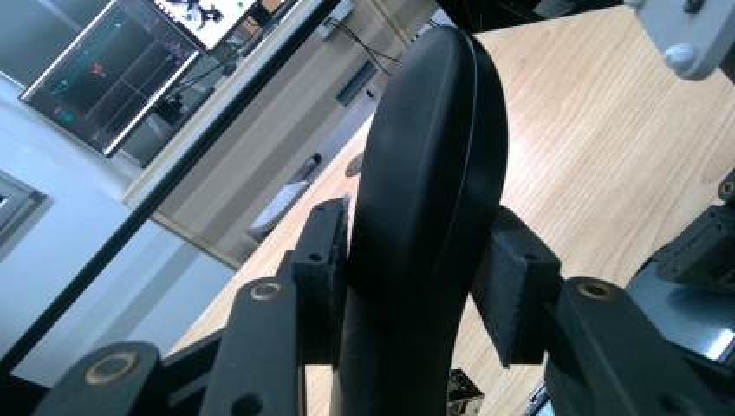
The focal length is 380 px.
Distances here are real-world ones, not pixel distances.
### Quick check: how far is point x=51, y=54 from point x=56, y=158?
77 centimeters

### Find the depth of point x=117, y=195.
133 centimeters

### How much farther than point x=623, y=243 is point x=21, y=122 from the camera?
106 centimeters

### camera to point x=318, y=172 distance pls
211 centimeters

